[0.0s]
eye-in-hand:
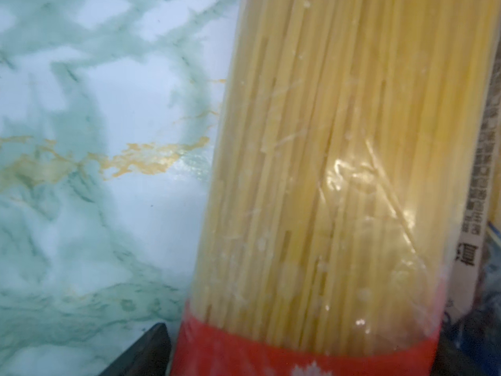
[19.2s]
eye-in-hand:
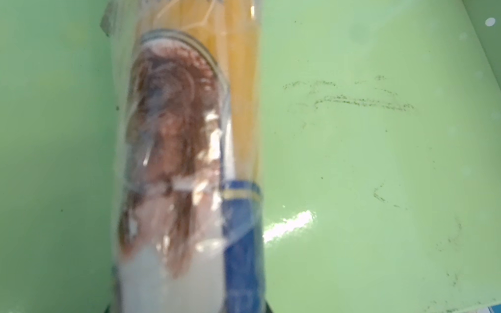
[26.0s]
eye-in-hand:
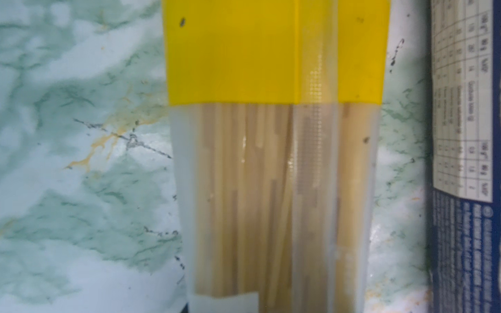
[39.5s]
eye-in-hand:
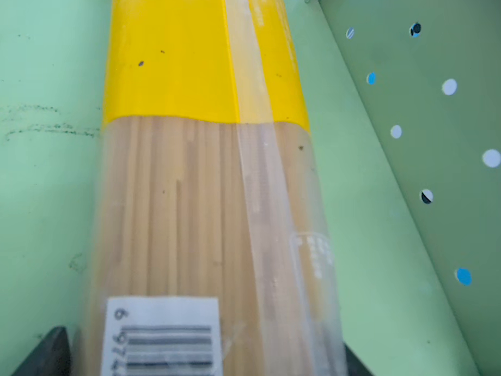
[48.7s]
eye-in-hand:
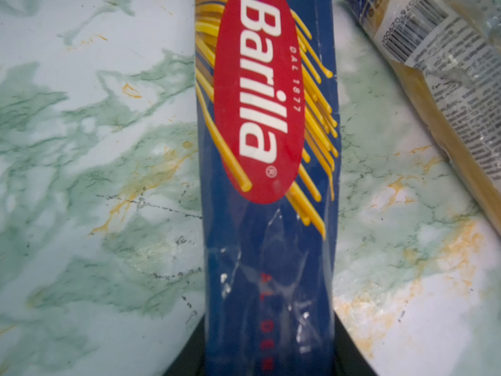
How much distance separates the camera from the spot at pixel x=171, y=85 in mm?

127 millimeters.

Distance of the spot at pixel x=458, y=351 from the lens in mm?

112 millimeters.

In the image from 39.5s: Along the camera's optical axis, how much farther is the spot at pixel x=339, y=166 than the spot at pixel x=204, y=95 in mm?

64 millimeters.

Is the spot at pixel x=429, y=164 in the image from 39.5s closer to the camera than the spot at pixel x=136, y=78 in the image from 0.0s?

No.

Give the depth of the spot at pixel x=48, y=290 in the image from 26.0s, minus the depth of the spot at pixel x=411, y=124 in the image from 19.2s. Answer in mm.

-100 millimeters.

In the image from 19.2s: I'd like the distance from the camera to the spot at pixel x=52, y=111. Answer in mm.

107 millimeters.

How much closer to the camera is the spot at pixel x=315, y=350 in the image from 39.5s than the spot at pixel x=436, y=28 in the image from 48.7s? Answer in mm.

23 millimeters.

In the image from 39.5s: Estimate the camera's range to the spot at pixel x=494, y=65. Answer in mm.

138 millimeters.

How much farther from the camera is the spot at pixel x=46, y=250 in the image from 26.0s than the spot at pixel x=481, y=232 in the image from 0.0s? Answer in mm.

21 millimeters.

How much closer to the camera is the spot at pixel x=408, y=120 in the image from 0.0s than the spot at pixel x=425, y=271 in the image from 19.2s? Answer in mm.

115 millimeters.

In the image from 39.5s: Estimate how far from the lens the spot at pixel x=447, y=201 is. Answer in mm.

157 millimeters.

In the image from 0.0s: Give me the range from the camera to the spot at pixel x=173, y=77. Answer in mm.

101 millimeters.

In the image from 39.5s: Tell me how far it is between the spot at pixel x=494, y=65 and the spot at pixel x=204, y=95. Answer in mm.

102 millimeters.

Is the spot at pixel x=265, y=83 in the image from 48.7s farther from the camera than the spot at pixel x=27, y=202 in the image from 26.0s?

No.

